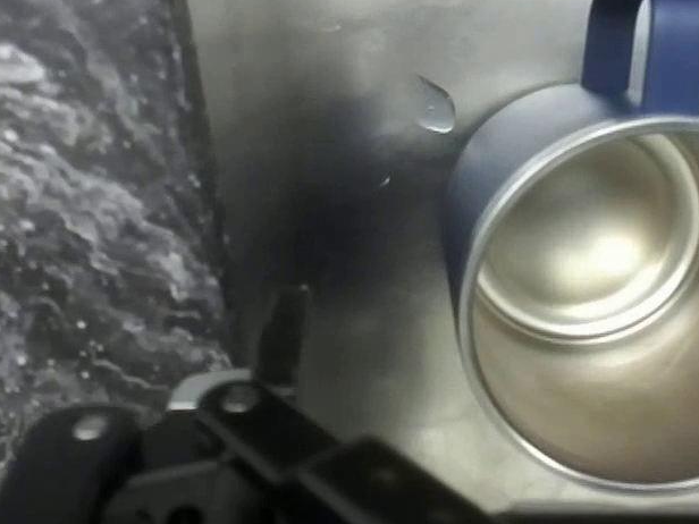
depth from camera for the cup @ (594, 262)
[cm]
~27.0 centimeters

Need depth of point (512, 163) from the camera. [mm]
~190 millimeters

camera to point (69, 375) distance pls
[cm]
~15.3 centimeters

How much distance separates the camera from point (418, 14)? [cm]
~25.7 centimeters

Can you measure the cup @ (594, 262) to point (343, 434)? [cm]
~10.8 centimeters

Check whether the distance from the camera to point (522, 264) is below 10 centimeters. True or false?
false

